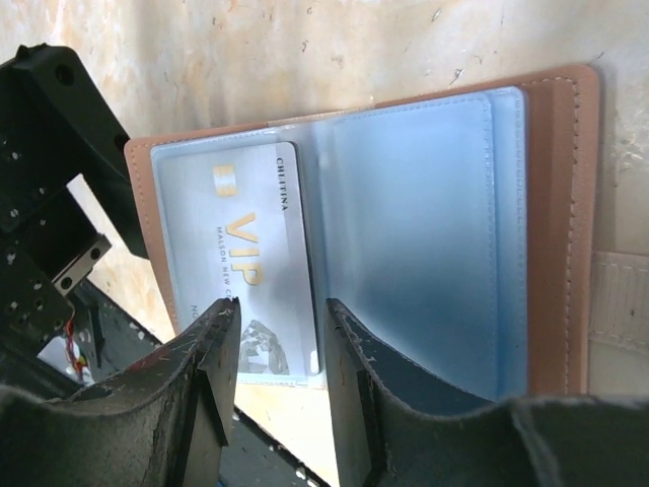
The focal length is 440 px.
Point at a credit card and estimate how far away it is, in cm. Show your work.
Location: (228, 190)
Edge pixels: (224, 151), (250, 379)
Size in pixels = √((250 - 224)² + (379 - 151)²) = 229 px
Real size ≈ 8.7 cm
Distance from the camera = focal length × real size / size in pixels = 440 × 8.7 / 229 = 16.7 cm
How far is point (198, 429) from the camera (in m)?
0.083
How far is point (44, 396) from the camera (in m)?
0.142
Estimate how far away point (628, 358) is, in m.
0.099
